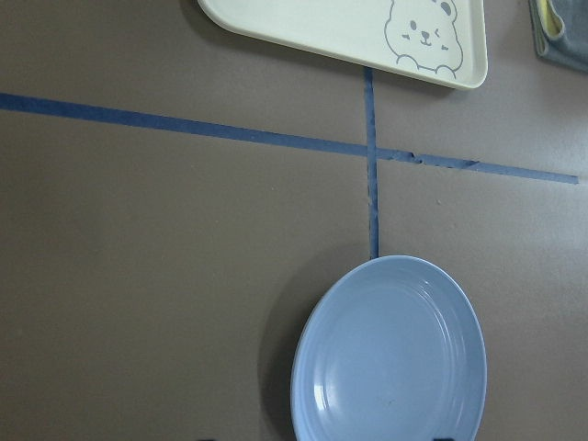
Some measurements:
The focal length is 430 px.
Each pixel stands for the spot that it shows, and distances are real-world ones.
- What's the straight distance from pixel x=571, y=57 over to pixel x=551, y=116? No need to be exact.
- About 85 millimetres.
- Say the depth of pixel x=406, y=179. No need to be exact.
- About 398 millimetres.
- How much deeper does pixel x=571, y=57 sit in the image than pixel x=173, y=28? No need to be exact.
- About 223 millimetres.
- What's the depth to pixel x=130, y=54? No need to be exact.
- About 290 millimetres.
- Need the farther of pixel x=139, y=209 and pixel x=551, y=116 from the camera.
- Pixel x=551, y=116.
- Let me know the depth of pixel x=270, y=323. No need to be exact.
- About 322 millimetres.
